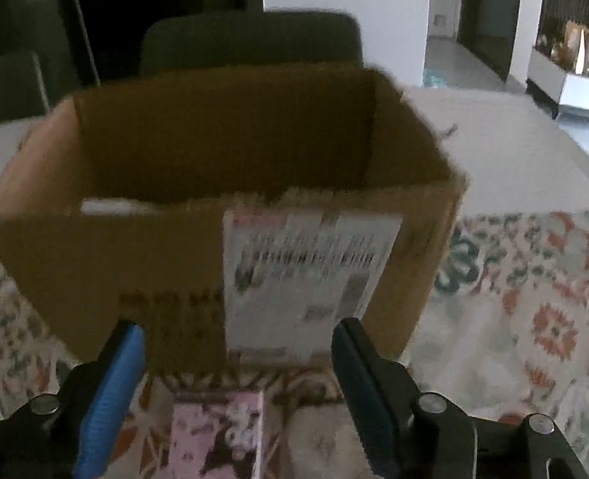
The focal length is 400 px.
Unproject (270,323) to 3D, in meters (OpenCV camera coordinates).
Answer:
(-0.012, 0.045, 0.210)

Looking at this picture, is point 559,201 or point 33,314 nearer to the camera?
point 33,314

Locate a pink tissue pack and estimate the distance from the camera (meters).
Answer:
[222, 448], 0.191 meters

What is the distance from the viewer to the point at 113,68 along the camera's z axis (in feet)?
4.691

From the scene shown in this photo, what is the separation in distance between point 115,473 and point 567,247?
43.9 cm

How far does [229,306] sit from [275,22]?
51.3 cm

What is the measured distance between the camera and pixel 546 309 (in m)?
0.290

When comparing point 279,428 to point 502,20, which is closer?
point 279,428

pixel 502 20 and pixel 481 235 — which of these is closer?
pixel 481 235

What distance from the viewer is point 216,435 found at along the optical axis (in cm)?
19.5

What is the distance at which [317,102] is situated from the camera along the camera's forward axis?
10.64 inches

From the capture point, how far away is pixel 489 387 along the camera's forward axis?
0.247 metres

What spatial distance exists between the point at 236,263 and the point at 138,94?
0.536ft

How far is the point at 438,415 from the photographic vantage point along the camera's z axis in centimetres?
7.4

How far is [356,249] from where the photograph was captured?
17.2 centimetres

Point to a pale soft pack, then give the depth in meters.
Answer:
(327,453), 0.208 meters

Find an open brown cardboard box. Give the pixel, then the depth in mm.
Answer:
(116, 255), 166 mm

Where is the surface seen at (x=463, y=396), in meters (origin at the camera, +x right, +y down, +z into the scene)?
(0.121, 0.109, 0.244)

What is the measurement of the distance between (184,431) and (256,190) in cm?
19.3

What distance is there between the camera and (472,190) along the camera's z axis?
40.0 centimetres
